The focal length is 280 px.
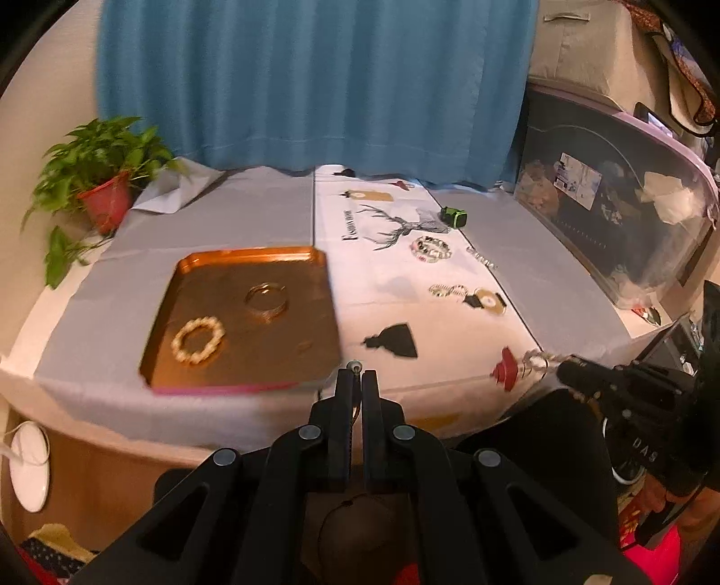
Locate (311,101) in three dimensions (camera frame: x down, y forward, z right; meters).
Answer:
(-0.514, 0.555, -0.119)

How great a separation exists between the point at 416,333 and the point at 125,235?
0.654 meters

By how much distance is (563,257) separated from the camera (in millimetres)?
552

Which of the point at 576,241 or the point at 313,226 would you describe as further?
the point at 576,241

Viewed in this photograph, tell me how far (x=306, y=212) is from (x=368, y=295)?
0.271 m

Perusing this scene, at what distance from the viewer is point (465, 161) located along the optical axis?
67.7 centimetres

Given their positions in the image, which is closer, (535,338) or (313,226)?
(535,338)

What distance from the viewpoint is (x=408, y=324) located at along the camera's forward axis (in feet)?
1.172

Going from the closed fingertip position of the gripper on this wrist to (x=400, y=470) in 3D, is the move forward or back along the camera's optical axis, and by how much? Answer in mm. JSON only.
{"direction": "back", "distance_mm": 65}

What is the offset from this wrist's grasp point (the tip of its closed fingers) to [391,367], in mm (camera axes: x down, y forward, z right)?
(36, 177, 38)

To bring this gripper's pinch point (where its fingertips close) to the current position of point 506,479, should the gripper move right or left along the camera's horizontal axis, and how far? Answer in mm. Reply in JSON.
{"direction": "right", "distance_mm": 37}

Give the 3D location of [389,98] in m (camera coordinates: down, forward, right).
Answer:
(-0.514, 0.545, 0.079)

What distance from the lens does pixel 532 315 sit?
0.394 m

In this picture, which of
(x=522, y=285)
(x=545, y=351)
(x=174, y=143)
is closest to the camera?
(x=545, y=351)

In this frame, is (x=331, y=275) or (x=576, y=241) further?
(x=576, y=241)

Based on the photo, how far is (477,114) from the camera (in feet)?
1.946

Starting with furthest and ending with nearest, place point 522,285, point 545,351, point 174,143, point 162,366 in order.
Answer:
point 174,143
point 522,285
point 545,351
point 162,366

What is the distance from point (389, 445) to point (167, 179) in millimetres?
726

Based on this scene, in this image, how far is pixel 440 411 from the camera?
305 mm

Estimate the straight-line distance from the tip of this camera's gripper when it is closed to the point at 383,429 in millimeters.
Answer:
50

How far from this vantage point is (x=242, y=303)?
35.2 centimetres

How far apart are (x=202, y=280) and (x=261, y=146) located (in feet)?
1.612

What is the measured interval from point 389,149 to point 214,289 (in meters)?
0.567

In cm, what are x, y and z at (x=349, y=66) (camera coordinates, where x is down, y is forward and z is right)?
(-61.5, 51.6, -2.3)

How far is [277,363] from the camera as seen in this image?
0.968 ft

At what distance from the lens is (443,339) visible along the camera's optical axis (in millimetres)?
344

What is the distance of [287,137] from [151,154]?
35.5 centimetres
